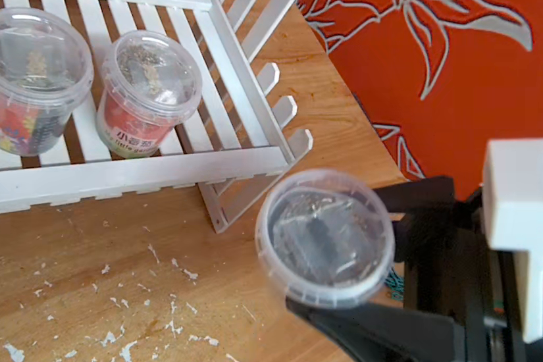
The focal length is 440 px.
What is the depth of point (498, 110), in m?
0.675
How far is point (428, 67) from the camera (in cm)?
75.1
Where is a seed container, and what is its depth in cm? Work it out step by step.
Pixel: (324, 237)
Edges: (255, 239), (394, 239)
Size in the image = 394 − 255 = 139 px
Actual size ≈ 7.0 cm
Distance = focal length × actual size ÷ size in the image = 440 × 7.0 ÷ 139 = 22.2 cm
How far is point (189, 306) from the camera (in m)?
0.446
